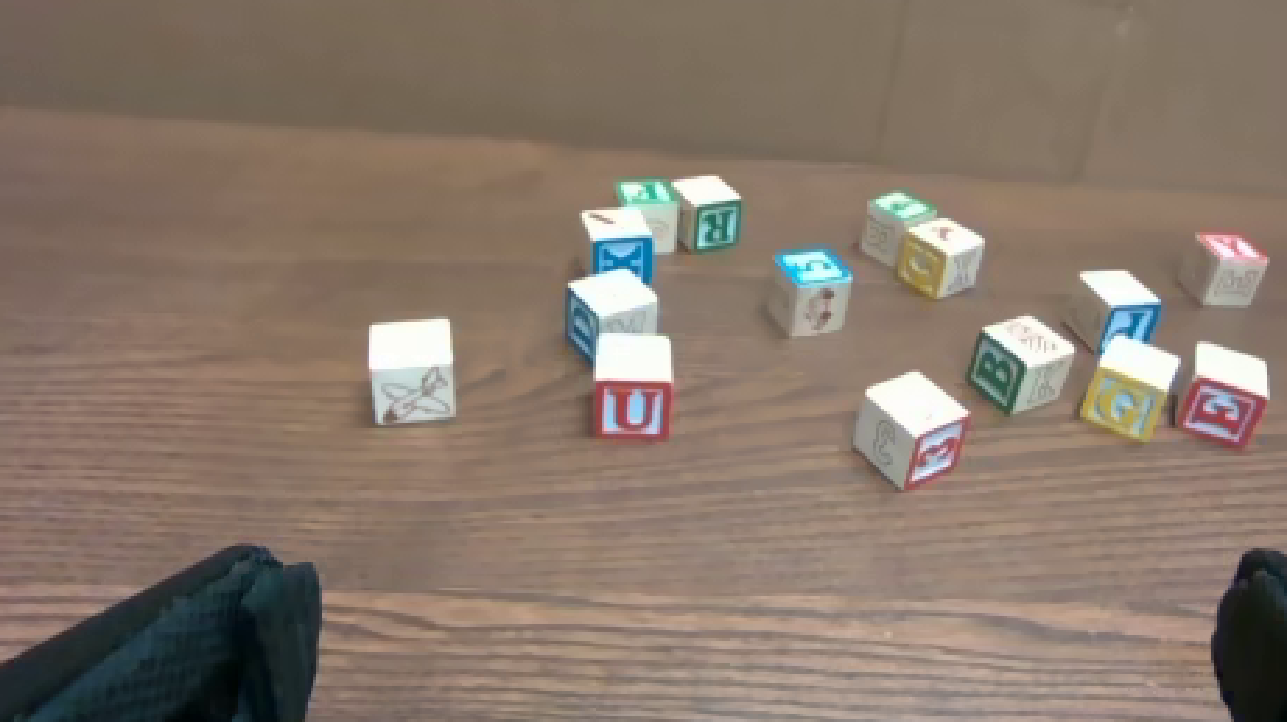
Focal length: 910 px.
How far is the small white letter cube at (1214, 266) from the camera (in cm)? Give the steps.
Physical size ≈ 4.1 cm
Opposite edges: (1186, 254), (1257, 286)
Size in the image = √((1257 - 1186)² + (286 - 254)²) = 78 px
Distance from the camera = focal length × physical size / size in the image = 910 × 4.1 / 78 = 47.8 cm
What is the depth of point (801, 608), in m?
0.302
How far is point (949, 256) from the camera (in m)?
0.469
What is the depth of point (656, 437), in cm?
36.5
